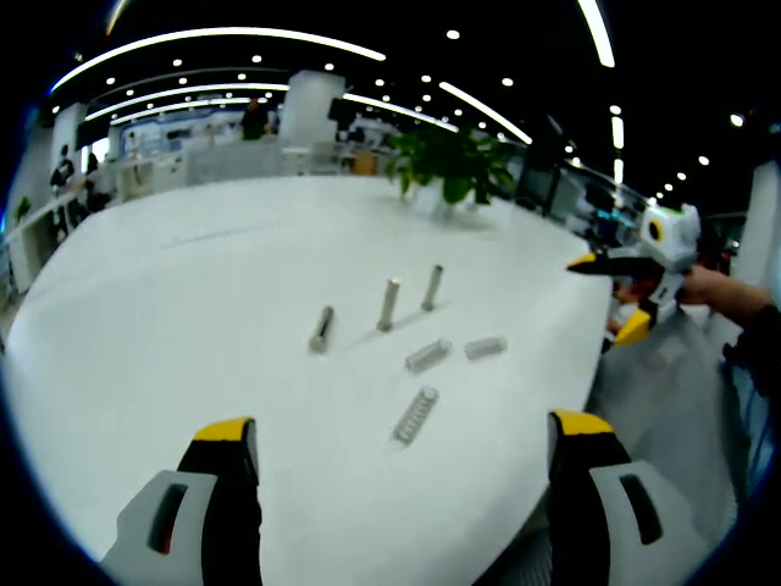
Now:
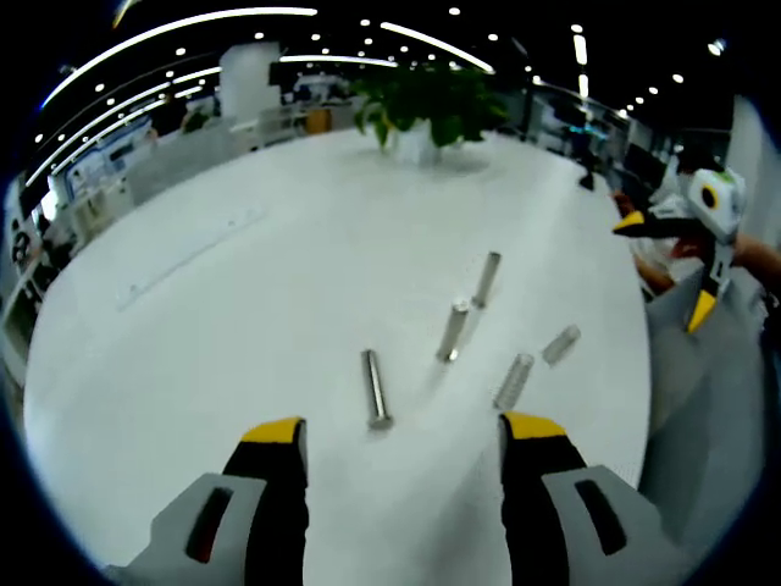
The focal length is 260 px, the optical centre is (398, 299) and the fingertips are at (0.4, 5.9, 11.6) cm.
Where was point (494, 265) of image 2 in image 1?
[438, 276]
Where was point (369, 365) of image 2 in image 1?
[325, 314]
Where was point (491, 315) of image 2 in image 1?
[434, 317]
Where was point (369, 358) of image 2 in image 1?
[327, 311]
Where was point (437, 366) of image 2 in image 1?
[375, 331]
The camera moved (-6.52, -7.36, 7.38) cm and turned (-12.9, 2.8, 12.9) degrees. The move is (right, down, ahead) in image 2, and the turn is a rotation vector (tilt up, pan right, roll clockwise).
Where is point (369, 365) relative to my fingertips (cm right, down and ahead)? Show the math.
In image 1: (325, 314)
Lens distortion: small
With the camera's turn undone = (325, 314) rotated by (12.9, -2.8, -12.9) degrees = (309, 273)
Disparity in y = 273 − 365 = -92 px
Pixels from centre = 273 − 299 = -26 px
Depth = (focal length × move down − pixels from centre × move ahead) ÷ disparity = (260 × (-7.36) − (-26) × 7.38) ÷ (-92) = (-1913.6 − (-191.88)) ÷ (-92) = -1721.72 ÷ (-92) = 18.7 cm
Right of the camera ≈ -2.2 cm
Down from the camera ≈ 4.9 cm
From the fingertips = (right, down, depth) − fingertips = (-2.2, 4.9, 18.7) − (0.4, 5.9, 11.6) = (-2.6, -1.0, 7.1) cm
Would closing now pinch that exact spot? no
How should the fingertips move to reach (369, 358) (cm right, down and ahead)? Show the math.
In image 1: (327, 311)
Lens distortion: small
With the camera's turn undone = (327, 311) rotated by (12.9, -2.8, -12.9) degrees = (311, 270)
Disparity in y = 270 − 358 = -88 px
Pixels from centre = 270 − 299 = -29 px
Depth = (focal length × move down − pixels from centre × move ahead) ÷ disparity = (260 × (-7.36) − (-29) × 7.38) ÷ (-88) = (-1913.6 − (-214.02)) ÷ (-88) = -1699.58 ÷ (-88) = 19.3 cm
Right of the camera = (x − centre x) × depth ÷ focal length = (369 − 398) × 19.3 ÷ 260 = -2.2 cm
Down from the camera = (y − centre y) × depth ÷ focal length = (358 − 299) × 19.3 ÷ 260 = 4.4 cm
From the fingertips = (right, down, depth) − fingertips = (-2.2, 4.4, 19.3) − (0.4, 5.9, 11.6) = (-2.6, -1.5, 7.7) cm
Would closing now pinch that exact spot? no
